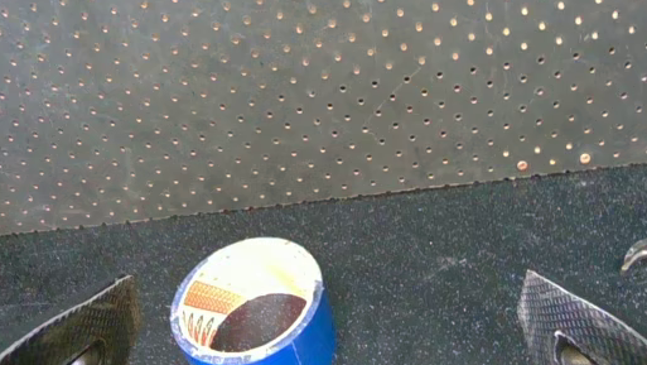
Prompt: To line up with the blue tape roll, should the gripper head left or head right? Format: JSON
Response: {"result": "left"}

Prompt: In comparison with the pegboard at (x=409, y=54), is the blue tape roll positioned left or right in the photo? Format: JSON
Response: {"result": "left"}

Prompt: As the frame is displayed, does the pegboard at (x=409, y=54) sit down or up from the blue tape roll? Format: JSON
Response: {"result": "up"}

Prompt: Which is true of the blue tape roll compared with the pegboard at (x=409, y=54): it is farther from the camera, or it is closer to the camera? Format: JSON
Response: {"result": "closer"}

